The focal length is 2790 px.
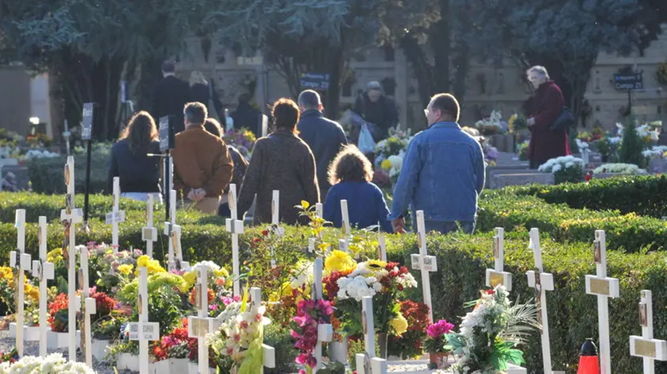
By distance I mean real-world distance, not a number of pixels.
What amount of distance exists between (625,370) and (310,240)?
11.6ft

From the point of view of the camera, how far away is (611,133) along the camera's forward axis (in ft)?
178

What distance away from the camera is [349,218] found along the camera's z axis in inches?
812

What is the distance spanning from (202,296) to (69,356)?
7.31 feet

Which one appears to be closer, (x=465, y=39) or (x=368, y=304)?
(x=368, y=304)

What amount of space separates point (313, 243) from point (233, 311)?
3.41 metres

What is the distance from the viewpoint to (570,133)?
1905 inches

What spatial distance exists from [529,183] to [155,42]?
92.4ft

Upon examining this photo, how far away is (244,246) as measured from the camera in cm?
2057

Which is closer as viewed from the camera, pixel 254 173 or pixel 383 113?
pixel 254 173

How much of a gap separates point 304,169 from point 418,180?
89.2 inches

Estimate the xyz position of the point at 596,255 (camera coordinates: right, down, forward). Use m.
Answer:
(1.16, 0.30, 12.34)

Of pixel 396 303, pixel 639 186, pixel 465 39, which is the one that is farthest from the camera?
pixel 465 39

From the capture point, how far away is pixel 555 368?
14933mm

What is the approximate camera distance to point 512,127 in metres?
54.3

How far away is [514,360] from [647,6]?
5896 centimetres

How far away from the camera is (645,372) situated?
433 inches

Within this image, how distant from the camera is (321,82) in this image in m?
55.4

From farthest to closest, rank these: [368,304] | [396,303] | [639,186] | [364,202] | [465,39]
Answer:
[465,39], [639,186], [364,202], [396,303], [368,304]

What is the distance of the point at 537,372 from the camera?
49.8 feet

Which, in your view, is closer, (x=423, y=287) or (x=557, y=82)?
(x=423, y=287)

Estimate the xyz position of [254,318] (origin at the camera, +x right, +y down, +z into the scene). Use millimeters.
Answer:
(-351, 586, 12401)

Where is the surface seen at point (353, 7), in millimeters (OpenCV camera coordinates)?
(446, -3952, 61399)
